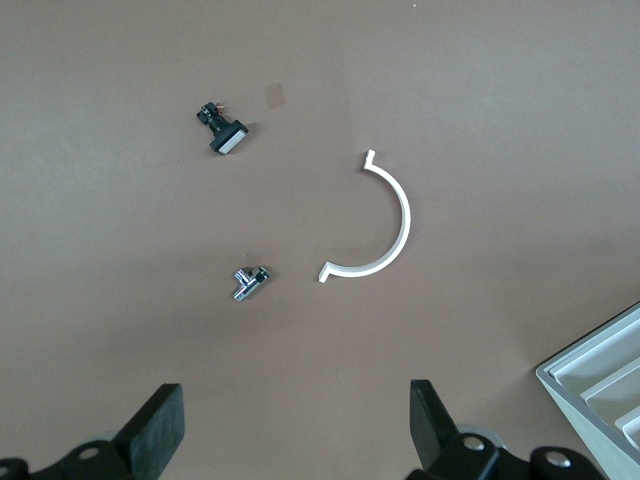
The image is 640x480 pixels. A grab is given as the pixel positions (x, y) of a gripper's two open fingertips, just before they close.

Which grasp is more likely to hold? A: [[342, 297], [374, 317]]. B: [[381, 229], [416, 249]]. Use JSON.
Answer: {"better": "B", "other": "misses"}

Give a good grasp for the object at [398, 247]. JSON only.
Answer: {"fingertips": [[389, 234], [410, 242]]}

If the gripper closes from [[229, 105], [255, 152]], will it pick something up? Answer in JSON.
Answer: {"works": true}

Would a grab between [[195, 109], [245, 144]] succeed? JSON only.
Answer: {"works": true}

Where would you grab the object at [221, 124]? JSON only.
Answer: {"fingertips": [[203, 149], [231, 113]]}

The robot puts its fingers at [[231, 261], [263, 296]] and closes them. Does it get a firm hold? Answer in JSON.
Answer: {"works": true}

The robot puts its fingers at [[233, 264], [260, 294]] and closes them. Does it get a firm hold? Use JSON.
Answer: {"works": true}

